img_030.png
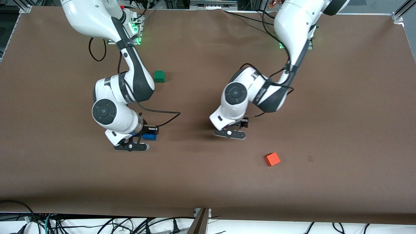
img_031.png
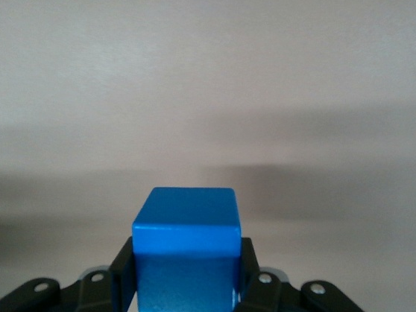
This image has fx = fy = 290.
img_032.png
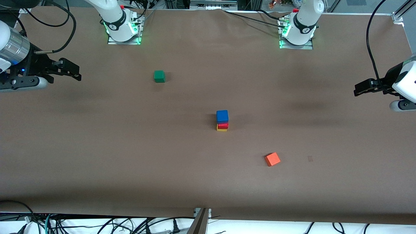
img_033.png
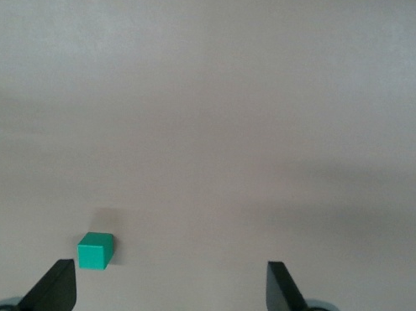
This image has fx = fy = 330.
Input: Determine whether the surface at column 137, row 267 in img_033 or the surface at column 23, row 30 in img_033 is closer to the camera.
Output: Measured from the camera, the closer of the surface at column 137, row 267 in img_033 and the surface at column 23, row 30 in img_033 is the surface at column 23, row 30 in img_033.
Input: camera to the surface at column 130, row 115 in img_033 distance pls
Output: The surface at column 130, row 115 in img_033 has a depth from the camera of 567 mm.
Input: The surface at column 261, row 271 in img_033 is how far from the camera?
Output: The camera is separated from the surface at column 261, row 271 in img_033 by 629 mm.
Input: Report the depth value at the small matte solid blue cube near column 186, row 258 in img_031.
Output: Seen from the camera, the small matte solid blue cube near column 186, row 258 in img_031 lies at a depth of 133 mm.
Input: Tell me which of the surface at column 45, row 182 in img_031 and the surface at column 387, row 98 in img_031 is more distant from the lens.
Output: Given the surface at column 45, row 182 in img_031 and the surface at column 387, row 98 in img_031, the farther one from the lens is the surface at column 45, row 182 in img_031.
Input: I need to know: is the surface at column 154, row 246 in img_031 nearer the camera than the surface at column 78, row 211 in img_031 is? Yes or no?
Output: yes
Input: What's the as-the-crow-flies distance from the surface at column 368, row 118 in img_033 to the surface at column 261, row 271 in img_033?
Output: A straight line from the surface at column 368, row 118 in img_033 to the surface at column 261, row 271 in img_033 would be 339 mm long.
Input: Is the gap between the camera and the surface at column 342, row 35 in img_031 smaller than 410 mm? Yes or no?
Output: yes
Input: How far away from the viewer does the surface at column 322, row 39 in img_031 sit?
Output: As far as I can tell, the surface at column 322, row 39 in img_031 is 259 mm from the camera.
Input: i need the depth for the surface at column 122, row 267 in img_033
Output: Looking through the camera, the surface at column 122, row 267 in img_033 is about 638 mm away.
